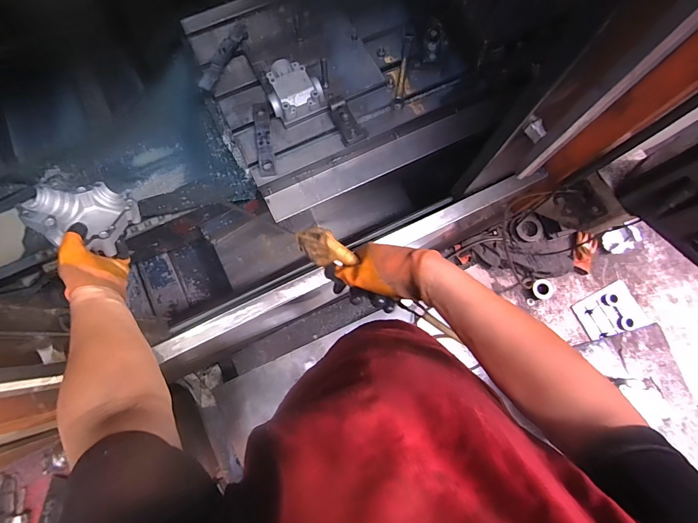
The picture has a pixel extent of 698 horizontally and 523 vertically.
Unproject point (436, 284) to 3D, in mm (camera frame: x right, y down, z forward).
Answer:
(102, 27, 426)

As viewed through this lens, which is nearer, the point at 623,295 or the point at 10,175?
the point at 10,175

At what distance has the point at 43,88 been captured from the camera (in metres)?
1.494

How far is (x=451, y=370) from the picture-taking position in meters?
0.428

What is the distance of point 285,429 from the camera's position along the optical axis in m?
0.321

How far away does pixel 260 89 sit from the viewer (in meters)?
0.980

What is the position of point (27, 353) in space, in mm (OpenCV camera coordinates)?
(-492, 141, 556)

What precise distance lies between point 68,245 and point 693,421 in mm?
1616

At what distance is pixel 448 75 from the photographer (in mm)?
1026

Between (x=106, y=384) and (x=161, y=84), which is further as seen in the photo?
(x=161, y=84)

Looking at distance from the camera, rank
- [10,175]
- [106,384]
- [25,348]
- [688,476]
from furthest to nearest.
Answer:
[10,175] → [25,348] → [106,384] → [688,476]

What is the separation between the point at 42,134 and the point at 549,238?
2265 mm

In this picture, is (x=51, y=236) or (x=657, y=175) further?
(x=657, y=175)

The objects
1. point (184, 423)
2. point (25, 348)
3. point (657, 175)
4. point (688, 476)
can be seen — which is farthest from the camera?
point (184, 423)

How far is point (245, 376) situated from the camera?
143.2 centimetres

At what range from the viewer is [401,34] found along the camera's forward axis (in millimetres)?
1022

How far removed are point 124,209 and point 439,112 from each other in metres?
0.846

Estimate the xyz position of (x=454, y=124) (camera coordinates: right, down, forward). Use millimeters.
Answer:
(312, -407, 1080)

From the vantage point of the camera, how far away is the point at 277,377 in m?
1.415

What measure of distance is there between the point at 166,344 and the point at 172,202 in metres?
0.389

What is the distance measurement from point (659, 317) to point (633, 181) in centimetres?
99.9

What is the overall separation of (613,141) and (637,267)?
1.086 metres

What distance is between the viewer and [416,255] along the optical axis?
0.437 metres
